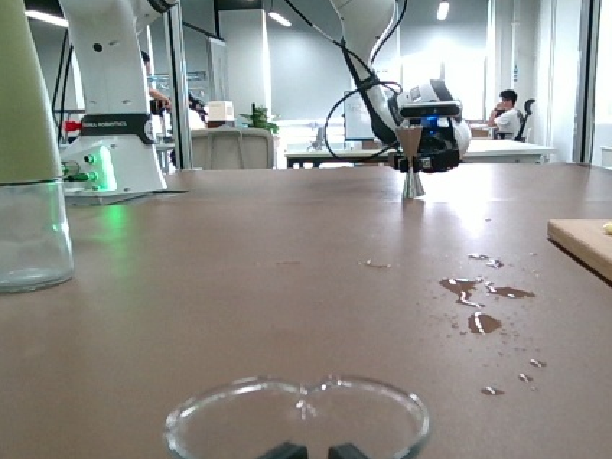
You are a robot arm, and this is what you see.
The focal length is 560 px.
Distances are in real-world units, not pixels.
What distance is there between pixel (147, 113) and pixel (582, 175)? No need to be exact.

About 92 centimeters.

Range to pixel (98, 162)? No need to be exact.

About 101 centimeters.

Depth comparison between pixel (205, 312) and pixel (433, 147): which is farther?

Pixel (433, 147).

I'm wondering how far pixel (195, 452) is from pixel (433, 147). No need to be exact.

About 79 centimeters.

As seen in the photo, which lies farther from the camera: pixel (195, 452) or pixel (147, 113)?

Pixel (147, 113).

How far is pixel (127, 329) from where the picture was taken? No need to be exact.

About 35 centimeters.

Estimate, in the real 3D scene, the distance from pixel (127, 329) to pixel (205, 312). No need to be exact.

About 5 centimeters.

